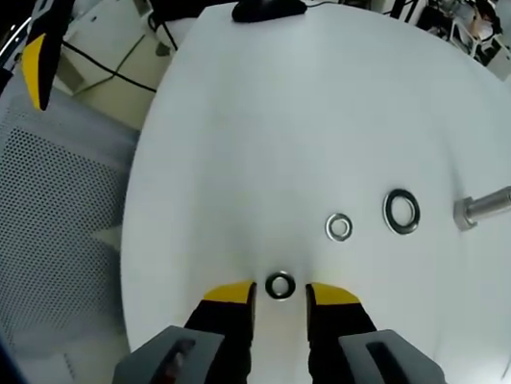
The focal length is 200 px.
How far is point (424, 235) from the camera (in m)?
0.126
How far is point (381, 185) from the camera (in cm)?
13.7
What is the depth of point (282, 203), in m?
0.135
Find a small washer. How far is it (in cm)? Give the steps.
Location: (339, 227)
Opposite edges: (339, 213), (339, 241)
Size in the image = 241 - 213 = 28 px
Actual size ≈ 1.9 cm
Distance = focal length × actual size / size in the image = 200 × 1.9 / 28 = 13.6 cm
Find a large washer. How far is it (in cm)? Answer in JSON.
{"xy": [401, 211], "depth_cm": 13.1}
